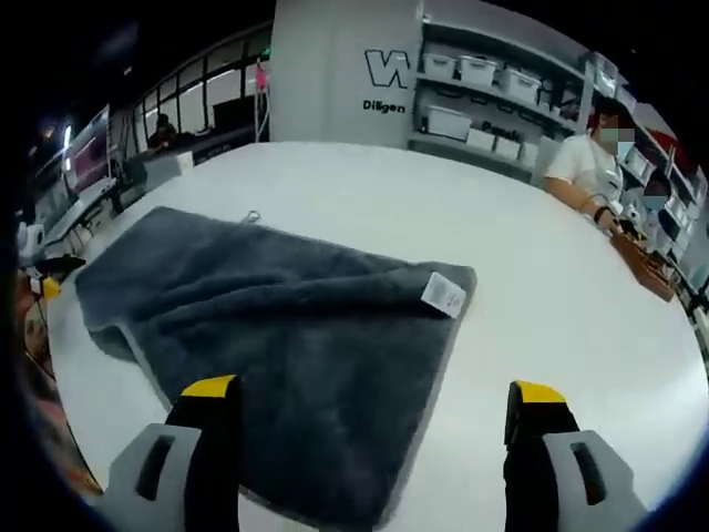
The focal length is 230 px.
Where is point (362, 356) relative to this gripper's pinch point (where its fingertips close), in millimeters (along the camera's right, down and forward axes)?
(-14, 14, 64)

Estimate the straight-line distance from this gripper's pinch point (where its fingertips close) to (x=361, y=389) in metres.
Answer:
0.056

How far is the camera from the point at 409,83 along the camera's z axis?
70.82 inches

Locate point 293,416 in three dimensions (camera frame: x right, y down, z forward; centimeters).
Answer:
(-5.5, 10.6, 14.7)

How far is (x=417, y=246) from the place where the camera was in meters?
0.330

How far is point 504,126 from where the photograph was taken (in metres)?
1.785

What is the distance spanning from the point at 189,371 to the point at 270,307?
0.107m

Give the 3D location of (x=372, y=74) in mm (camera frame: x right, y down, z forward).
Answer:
(71, -2143, 1817)

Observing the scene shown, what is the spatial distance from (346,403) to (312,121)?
9.292 feet

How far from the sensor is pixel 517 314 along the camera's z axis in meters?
0.242

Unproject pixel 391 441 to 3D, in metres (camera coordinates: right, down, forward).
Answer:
(0.018, 0.120, 0.138)

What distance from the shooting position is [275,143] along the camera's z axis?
948mm

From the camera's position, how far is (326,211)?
0.394 meters

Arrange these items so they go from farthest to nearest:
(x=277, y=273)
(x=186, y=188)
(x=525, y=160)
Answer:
(x=525, y=160) → (x=186, y=188) → (x=277, y=273)

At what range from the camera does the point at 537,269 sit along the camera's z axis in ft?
1.036

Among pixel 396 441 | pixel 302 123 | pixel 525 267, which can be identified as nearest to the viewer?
pixel 396 441

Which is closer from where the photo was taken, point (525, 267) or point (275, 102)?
point (525, 267)

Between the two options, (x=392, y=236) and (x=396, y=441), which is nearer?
(x=396, y=441)

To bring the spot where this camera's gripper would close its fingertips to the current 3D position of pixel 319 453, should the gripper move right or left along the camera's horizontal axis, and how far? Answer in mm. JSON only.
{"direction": "left", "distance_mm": 44}

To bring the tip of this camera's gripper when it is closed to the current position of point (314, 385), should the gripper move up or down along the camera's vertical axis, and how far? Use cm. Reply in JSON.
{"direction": "down", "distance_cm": 3.2}

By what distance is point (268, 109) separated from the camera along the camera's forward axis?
2.024m

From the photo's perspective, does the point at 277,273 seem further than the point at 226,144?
No

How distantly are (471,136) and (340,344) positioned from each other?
85.89 inches

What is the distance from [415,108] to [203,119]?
3816mm

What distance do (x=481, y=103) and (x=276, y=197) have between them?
248.0 cm

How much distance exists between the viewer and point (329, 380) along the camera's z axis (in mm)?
173

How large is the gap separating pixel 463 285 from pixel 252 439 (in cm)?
26.2
